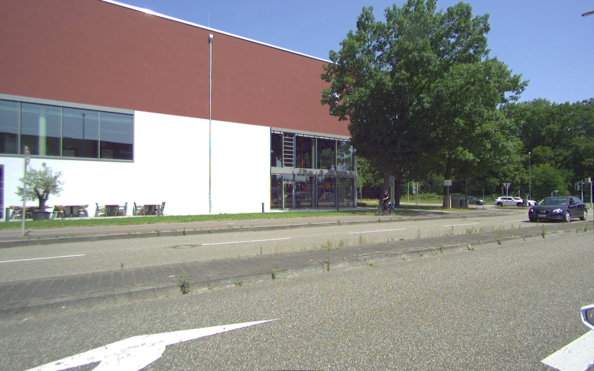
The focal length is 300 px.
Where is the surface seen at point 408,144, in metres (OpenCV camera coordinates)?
(8.33, -3.16, 23.13)

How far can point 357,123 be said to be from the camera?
23190mm

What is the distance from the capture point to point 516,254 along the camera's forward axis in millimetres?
6988

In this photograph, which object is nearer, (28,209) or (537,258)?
(537,258)

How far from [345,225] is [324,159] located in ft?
68.2

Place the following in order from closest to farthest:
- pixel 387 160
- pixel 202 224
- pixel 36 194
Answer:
1. pixel 202 224
2. pixel 36 194
3. pixel 387 160

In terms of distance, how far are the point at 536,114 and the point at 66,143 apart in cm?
9516

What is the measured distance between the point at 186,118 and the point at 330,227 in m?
15.7

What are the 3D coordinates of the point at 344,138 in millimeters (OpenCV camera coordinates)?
(4698, -4922, 31542)

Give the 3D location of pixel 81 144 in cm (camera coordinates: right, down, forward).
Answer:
(-2268, -430, 3172)

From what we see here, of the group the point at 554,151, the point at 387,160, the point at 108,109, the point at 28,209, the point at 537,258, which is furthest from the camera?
the point at 554,151

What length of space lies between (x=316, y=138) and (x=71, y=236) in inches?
1042

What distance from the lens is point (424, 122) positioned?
71.0 ft

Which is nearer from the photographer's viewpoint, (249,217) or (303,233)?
(303,233)

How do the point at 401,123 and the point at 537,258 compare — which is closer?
the point at 537,258

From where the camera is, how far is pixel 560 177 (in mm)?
65323

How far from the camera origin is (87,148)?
105 feet

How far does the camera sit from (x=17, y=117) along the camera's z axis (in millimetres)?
18527

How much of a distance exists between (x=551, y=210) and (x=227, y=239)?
18.3 meters

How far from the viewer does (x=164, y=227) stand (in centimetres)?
1278

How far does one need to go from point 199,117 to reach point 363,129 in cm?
1290

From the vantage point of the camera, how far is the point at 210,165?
965 inches

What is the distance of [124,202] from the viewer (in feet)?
70.0
